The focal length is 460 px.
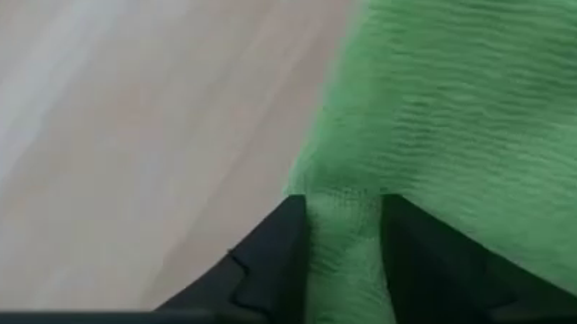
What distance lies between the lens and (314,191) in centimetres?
11.5

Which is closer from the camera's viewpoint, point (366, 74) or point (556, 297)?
point (556, 297)

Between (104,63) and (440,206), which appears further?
(104,63)

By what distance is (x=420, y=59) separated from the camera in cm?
11.4

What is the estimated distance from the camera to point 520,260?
3.92 inches

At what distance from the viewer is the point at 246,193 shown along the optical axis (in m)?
0.13

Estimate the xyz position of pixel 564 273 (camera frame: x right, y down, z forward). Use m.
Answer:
(0.059, 0.024, 0.097)

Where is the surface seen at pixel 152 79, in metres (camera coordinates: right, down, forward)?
(-0.045, -0.027, 0.153)

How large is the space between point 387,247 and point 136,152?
84 millimetres

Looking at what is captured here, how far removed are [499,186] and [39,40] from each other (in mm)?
162

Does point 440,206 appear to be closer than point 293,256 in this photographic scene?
No

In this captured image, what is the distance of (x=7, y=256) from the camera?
5.56 inches

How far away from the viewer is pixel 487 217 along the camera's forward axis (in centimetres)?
10.4

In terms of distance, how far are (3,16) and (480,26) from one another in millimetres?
173

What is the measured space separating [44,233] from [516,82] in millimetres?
138

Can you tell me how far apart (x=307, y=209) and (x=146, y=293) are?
0.169 feet

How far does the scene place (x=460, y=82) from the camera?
111 millimetres

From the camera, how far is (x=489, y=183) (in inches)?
4.19

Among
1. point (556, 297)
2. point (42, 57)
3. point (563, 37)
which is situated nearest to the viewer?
point (556, 297)

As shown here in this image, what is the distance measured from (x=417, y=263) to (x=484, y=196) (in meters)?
0.04

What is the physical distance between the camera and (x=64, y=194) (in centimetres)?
14.4

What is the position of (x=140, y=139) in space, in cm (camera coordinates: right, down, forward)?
(-4.6, -0.7, 14.6)

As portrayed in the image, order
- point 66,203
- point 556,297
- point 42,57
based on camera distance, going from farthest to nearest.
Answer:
1. point 42,57
2. point 66,203
3. point 556,297
